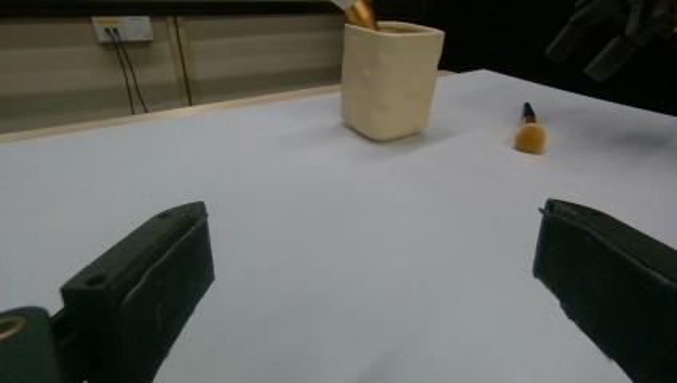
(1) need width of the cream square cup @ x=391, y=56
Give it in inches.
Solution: 3.8 inches
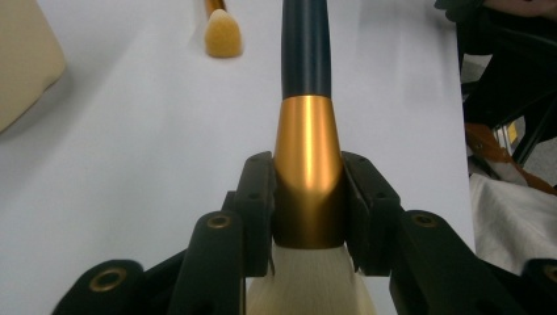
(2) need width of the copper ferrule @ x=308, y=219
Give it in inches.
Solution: 0.7 inches
